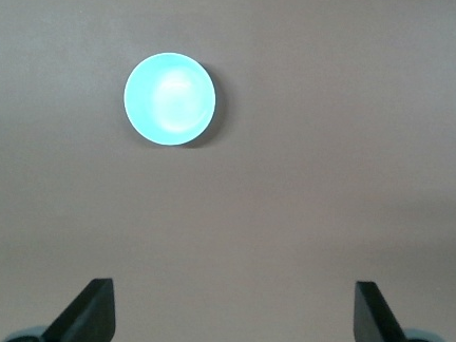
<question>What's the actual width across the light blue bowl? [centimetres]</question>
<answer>Approx. 11.9 centimetres</answer>
